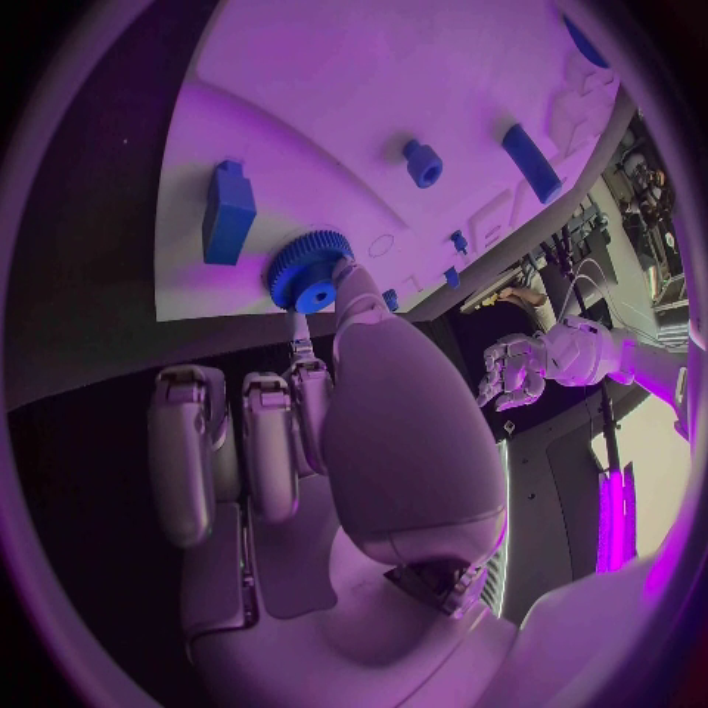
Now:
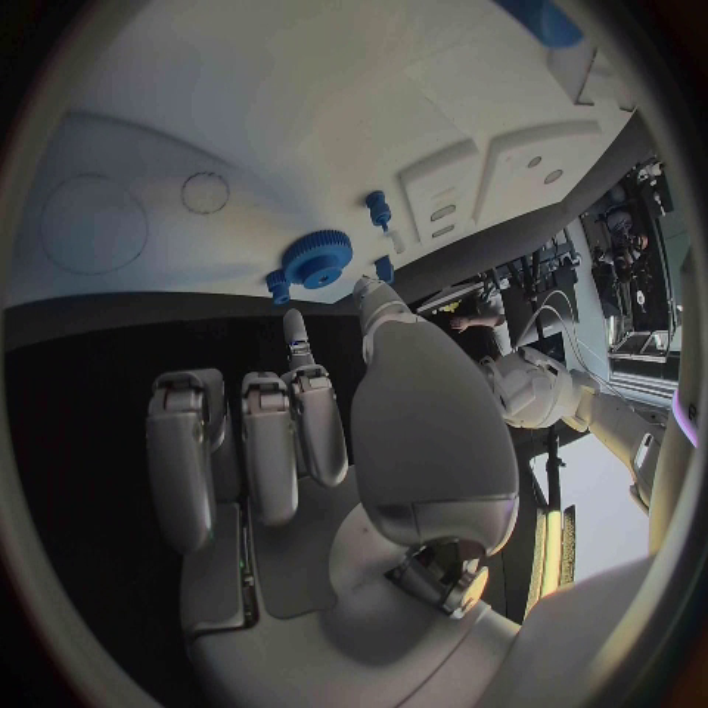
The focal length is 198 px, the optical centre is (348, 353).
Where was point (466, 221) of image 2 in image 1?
[506, 229]
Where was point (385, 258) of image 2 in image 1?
[452, 269]
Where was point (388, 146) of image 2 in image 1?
[468, 206]
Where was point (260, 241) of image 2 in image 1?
[389, 270]
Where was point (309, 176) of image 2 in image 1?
[429, 229]
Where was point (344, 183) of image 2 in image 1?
[443, 229]
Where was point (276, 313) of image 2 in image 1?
hidden
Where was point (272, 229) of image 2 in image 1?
[399, 261]
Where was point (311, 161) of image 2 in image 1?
[433, 222]
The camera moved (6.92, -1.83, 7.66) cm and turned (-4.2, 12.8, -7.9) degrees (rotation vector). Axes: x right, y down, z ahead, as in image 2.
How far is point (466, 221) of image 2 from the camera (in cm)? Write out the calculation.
In image 1: (506, 229)
Lens distortion: too large to triangulate
Depth by eye ≈ 17.4 cm
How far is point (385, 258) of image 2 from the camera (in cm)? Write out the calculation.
In image 1: (452, 269)
Lens distortion: too large to triangulate
Depth by eye ≈ 21.8 cm
